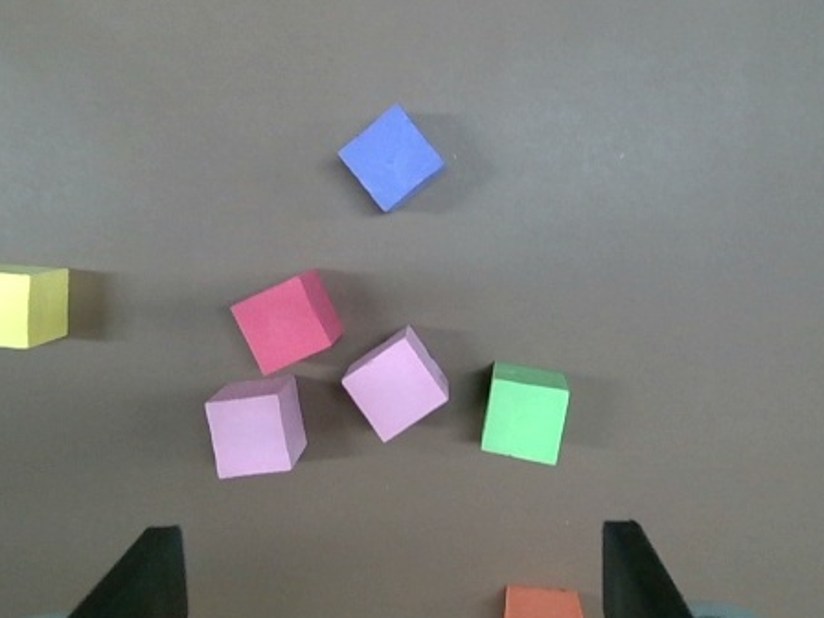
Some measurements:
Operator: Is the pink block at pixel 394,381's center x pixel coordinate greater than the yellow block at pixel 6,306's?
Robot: yes
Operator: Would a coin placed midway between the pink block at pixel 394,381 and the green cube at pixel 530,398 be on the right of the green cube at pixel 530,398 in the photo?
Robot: no
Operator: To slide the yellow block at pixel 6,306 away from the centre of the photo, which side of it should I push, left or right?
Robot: right
